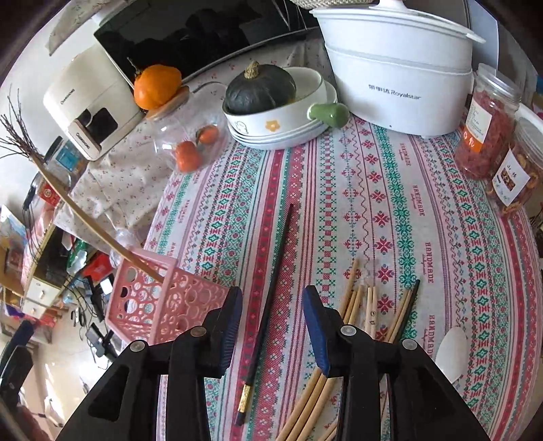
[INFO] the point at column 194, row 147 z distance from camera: 32.4 centimetres
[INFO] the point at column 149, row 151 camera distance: 42.1 centimetres
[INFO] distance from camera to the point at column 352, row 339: 7.2 centimetres
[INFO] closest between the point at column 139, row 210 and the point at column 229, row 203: the point at column 229, row 203
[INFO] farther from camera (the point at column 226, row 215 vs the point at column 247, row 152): the point at column 247, row 152
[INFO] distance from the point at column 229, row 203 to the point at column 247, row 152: 9.4 centimetres
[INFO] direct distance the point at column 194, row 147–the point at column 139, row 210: 31.7 centimetres
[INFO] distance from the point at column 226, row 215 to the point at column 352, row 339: 21.8 centimetres
